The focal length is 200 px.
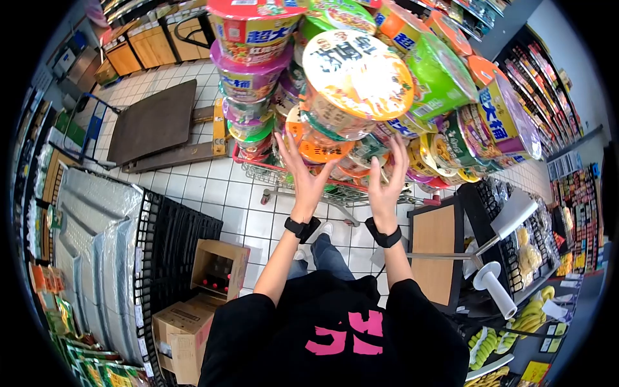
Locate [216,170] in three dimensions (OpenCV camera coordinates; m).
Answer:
(-0.825, -0.175, 1.540)

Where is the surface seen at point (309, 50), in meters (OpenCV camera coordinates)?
(-0.005, -0.166, 0.193)

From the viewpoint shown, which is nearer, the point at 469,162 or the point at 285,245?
the point at 469,162

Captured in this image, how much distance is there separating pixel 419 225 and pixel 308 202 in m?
1.416

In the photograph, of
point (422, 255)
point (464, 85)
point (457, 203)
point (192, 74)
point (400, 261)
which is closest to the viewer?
point (464, 85)

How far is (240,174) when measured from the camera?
5.163ft

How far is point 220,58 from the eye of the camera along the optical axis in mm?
252

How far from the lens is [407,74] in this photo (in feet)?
0.715

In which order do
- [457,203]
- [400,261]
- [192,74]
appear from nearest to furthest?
[400,261] < [457,203] < [192,74]

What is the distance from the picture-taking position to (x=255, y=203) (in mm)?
1468

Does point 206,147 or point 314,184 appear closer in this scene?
point 314,184

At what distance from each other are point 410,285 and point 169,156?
1.959 metres

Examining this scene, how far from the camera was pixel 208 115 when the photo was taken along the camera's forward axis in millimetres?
1569

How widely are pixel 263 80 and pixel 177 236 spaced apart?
87.1 centimetres

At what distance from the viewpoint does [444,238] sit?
1.105 m

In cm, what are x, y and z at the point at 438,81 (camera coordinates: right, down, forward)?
(16.6, -14.5, 19.6)

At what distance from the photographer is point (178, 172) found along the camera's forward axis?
1.486m

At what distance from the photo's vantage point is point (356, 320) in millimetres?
275

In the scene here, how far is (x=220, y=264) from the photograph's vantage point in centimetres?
128.6

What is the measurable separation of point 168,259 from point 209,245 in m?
0.363

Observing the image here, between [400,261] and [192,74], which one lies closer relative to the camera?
[400,261]

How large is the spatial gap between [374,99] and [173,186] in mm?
1834

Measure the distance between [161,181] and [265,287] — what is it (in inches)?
67.18
